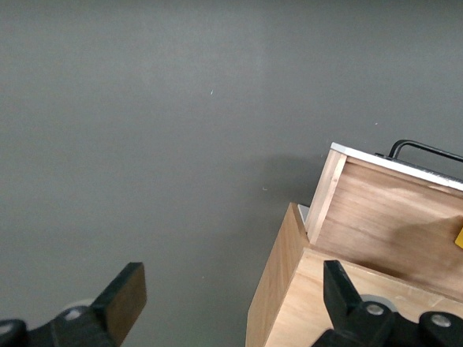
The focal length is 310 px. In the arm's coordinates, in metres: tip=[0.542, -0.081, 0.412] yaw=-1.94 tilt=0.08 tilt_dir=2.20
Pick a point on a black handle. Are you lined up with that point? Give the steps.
Black handle: at (418, 144)
Going straight down, the gripper lands at: (258, 164)
Offset right in the picture ~ 0.222 m
Offset up in the picture ~ 0.049 m
Picture right, in the arm's axes = (cos(yaw), sin(yaw)) = (cos(-1.94), sin(-1.94)) = (-0.361, -0.933)
Picture up, in the arm's axes = (-sin(yaw), cos(yaw)) = (0.933, -0.361)
Move = offset right * picture right + offset up * picture up = 0.222 * (-0.361, -0.933) + 0.049 * (0.933, -0.361) = (-0.034, -0.225) m
Goal = tip + move = (0.542, -0.081) + (-0.034, -0.225) = (0.508, -0.306) m
Length of the move = sqrt((-0.034)**2 + (-0.225)**2) = 0.228 m
Lined up (within 0.02 m)? 0.228 >= 0.02, so no
